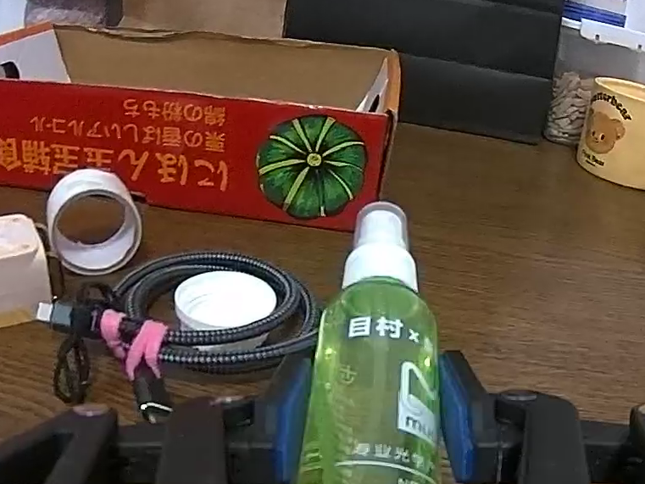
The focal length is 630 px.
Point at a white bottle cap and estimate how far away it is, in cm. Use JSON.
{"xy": [383, 228], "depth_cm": 16.9}
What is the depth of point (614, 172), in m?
0.493
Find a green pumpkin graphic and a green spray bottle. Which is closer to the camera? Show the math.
Green pumpkin graphic: at (313, 159), depth ≈ 32.7 cm
Green spray bottle: at (369, 446), depth ≈ 11.4 cm
Depths: 11.4 < 32.7
Answer: green spray bottle
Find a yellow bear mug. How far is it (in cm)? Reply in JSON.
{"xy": [642, 132], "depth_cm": 47.4}
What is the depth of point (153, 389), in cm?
19.2
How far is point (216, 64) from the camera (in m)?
0.526
